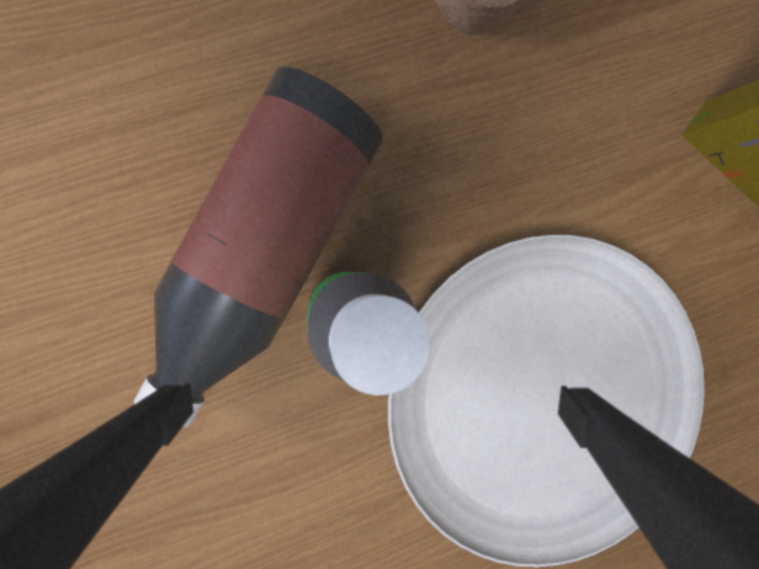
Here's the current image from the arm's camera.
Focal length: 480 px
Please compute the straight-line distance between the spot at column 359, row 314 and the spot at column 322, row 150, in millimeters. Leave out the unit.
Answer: 105
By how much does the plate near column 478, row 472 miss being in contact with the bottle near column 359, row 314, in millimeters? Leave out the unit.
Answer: 14
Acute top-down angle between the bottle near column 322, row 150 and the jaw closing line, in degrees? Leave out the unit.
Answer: 61
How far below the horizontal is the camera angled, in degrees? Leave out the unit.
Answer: 81
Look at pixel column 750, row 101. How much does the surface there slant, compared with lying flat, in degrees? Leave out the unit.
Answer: 90
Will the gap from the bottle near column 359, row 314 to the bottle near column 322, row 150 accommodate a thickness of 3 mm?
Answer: yes
